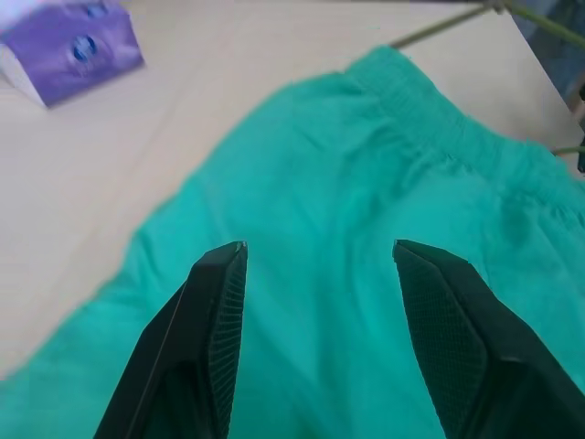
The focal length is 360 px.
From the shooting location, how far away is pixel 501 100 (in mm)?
324

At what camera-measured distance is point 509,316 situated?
0.064 m

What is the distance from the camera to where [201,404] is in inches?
2.47

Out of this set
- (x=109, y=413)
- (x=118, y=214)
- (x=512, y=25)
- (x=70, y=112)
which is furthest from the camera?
(x=512, y=25)

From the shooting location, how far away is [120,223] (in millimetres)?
239

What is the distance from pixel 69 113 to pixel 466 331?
379 mm

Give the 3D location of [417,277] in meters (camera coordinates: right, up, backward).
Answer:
(0.030, -0.014, -0.087)

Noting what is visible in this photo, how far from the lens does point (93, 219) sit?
0.242 m

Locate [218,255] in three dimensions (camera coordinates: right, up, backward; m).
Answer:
(-0.018, -0.008, -0.086)

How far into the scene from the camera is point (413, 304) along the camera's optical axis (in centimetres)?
9.0

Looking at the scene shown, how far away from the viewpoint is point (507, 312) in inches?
2.56

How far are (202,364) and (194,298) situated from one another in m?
0.014

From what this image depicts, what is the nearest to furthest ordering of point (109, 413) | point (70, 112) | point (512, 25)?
point (109, 413) < point (70, 112) < point (512, 25)

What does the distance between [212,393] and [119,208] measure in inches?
8.51

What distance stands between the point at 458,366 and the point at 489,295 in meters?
0.015

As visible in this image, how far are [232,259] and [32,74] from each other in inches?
14.12

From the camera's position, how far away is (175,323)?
6.6cm

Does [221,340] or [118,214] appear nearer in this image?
[221,340]

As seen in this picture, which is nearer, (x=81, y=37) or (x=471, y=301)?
(x=471, y=301)

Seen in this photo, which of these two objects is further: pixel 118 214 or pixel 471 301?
pixel 118 214

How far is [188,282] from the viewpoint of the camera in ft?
0.246

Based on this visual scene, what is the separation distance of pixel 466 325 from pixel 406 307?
32 mm

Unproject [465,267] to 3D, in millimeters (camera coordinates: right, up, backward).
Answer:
(37, -10, -77)
